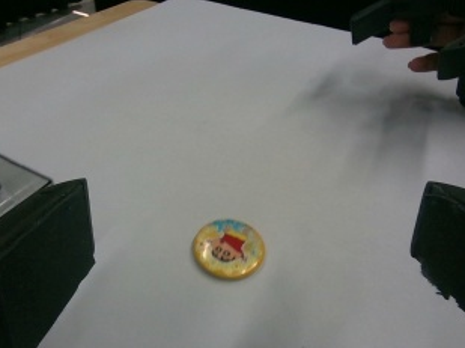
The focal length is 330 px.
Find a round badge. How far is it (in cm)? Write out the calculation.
Pixel: (229, 249)
Edges: (193, 249), (264, 249)
Apparent size = 264 - 193 = 71 px
True size ~ 4.4 cm
Distance = focal length * true size / apparent size = 330 * 4.4 / 71 = 20.5 cm
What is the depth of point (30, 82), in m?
0.343
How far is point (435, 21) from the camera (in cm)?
29.3
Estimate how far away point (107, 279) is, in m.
0.189
